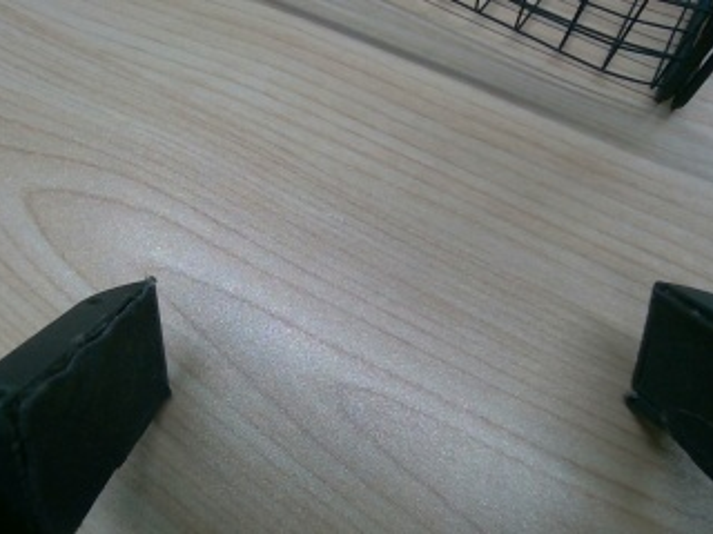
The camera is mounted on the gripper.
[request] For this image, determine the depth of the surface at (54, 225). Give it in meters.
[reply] About 0.112 meters from the camera.
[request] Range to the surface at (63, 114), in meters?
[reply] 0.128 meters.
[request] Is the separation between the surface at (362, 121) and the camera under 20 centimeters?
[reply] yes
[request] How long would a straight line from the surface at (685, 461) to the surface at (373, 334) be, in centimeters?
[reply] Straight line: 6.2 centimeters.
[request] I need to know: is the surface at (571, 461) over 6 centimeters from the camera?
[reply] yes
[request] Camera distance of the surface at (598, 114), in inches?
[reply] Its depth is about 5.0 inches.
